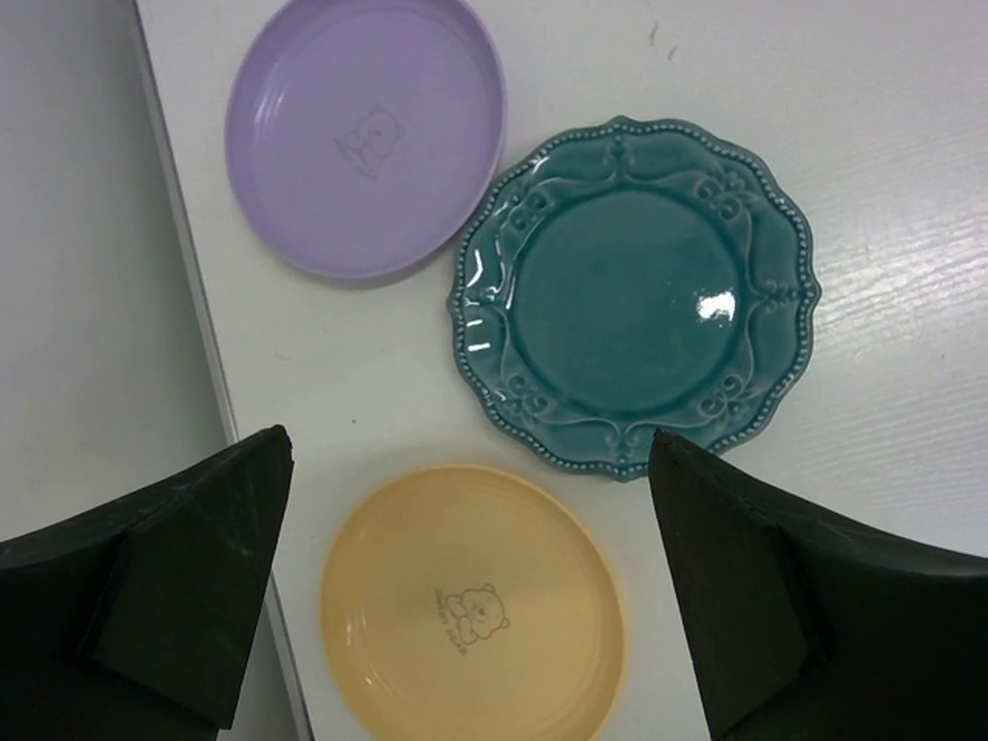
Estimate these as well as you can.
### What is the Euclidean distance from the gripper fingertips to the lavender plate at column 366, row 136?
The lavender plate at column 366, row 136 is 32.0 centimeters away.

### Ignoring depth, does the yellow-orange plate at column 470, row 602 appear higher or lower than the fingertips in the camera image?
The yellow-orange plate at column 470, row 602 is lower in the camera image.

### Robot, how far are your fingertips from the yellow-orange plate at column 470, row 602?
My estimate: 27.0 centimeters.

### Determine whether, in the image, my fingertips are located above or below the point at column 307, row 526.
In the image, the fingertips are above the point at column 307, row 526.

